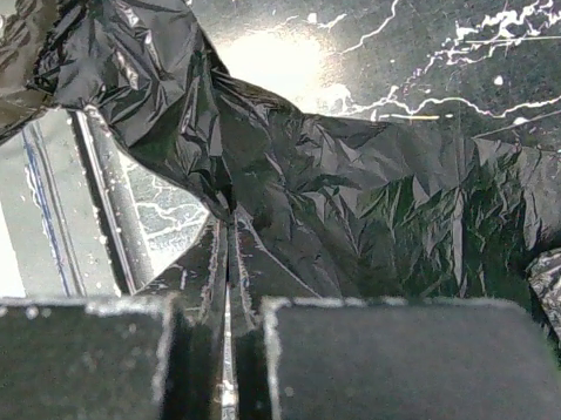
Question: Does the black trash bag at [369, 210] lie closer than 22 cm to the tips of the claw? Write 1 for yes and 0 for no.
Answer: 1

